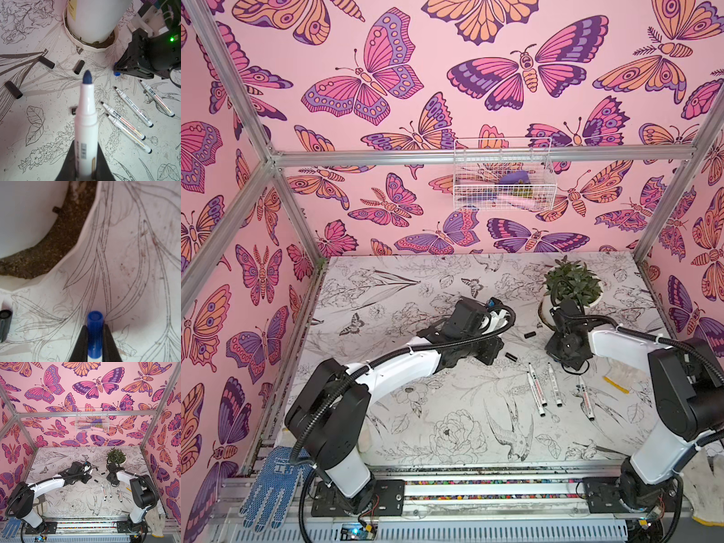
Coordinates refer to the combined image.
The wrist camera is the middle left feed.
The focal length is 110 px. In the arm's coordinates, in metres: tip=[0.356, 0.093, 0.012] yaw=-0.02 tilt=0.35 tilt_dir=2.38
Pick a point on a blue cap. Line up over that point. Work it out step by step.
Blue cap: pixel (94, 335)
Going straight down, the gripper lands at: (93, 331)
Gap right in the picture ≈ 0.003 m
Gap up in the picture ≈ 0.002 m
Picture right, in the arm's axes = (cos(yaw), sin(yaw)) = (cos(-0.02), sin(-0.02)) = (1.000, -0.020)
Picture up, in the arm's axes = (-sin(yaw), cos(yaw)) = (0.020, 1.000)
Move = gap right × picture right + gap up × picture up = 0.003 × (1.000, -0.020) + 0.002 × (0.020, 1.000) = (0.003, 0.002) m
Target = tip + move = (0.356, 0.093) + (0.003, 0.002) = (0.359, 0.095) m
Distance to move = √(0.003² + 0.002²) = 0.004 m
Already lined up (within 0.02 m)? 0.004 < 0.02, so yes
